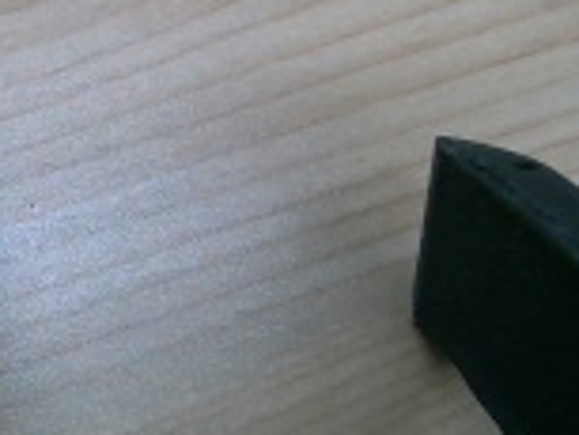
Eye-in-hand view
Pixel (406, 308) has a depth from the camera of twelve centimetres.
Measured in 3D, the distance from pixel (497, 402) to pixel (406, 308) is three centimetres.
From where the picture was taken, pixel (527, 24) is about fourteen centimetres away.
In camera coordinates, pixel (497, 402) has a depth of nine centimetres.
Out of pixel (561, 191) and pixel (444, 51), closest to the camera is pixel (561, 191).
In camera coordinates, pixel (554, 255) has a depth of seven centimetres.
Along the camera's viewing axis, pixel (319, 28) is thirteen centimetres out.
